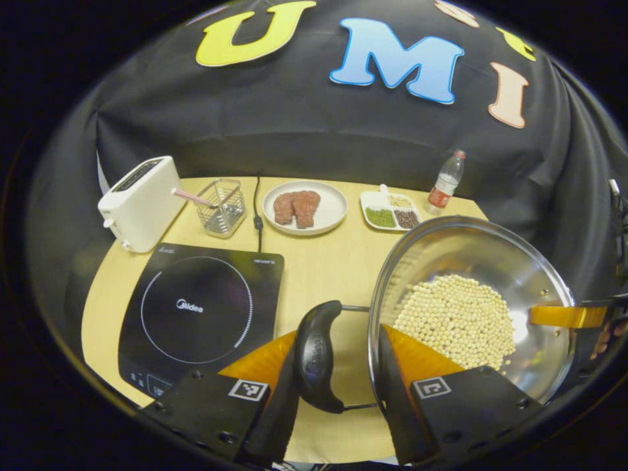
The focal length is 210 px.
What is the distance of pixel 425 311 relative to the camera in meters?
0.177

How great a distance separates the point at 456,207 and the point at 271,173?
53.5cm

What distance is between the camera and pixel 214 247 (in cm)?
32.0

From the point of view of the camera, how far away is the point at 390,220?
382mm

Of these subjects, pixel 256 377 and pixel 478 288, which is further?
pixel 478 288

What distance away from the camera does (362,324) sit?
0.769ft

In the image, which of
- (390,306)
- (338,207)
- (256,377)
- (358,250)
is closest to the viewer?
(256,377)

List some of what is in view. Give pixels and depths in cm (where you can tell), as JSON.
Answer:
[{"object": "round shiny metal pot", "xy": [474, 261], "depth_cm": 20.0}, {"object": "small wire basket", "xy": [222, 208]}, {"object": "clear plastic bottle", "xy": [446, 181]}, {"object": "boxy white toaster", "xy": [140, 202]}]

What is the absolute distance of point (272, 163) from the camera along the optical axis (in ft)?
1.842

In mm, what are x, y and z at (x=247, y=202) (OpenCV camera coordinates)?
(-143, -80, 427)

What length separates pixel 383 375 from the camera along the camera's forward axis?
0.259ft

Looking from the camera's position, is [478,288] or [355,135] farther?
[355,135]

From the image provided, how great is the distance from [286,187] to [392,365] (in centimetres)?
41.8

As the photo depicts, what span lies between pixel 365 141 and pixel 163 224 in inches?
20.59

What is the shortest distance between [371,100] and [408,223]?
35.0 centimetres

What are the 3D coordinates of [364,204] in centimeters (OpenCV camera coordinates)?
(10.3, -7.3, 41.5)

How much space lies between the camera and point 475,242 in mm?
194

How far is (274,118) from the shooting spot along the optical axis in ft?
1.475
